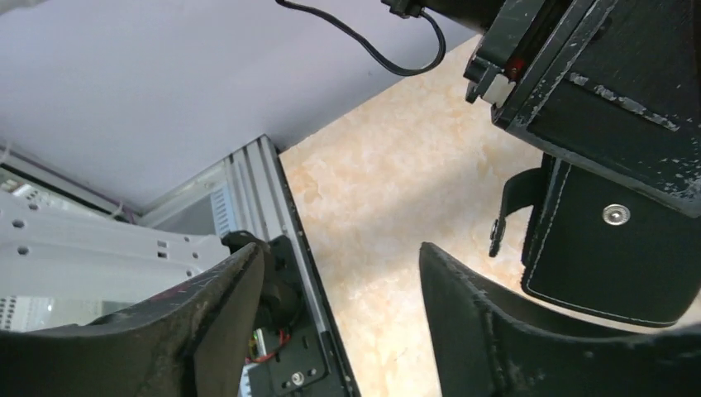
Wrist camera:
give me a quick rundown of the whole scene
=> Two dark gripper fingers come in from the bottom edge, open over a beige, marbled-looking surface. A worn black case with a stitched flap and a metal snap is at the right, with a black cable near the top. On the left there's a metal frame, a white perforated part and some dark hardware with wiring, with a pale grey panel behind.
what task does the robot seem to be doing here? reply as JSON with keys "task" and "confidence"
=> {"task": "unclear, possibly approaching or handling the black case with an open flap", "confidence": "low"}
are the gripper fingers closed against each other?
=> No, they're apart.
the depth at the metal rail at pixel (289, 223)? I need it in inches.
=> Close to 20.8 inches.
what depth is the spot at pixel (612, 248) at
I need it in inches.
=> Depth: 5.8 inches.
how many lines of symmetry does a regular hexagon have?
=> A regular hexagon has six lines of symmetry.
